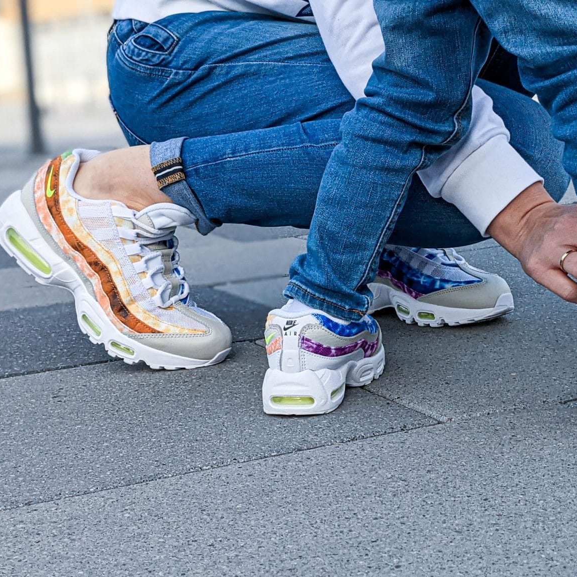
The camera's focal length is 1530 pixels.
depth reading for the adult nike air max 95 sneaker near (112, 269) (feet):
5.4
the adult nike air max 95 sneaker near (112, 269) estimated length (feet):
0.9
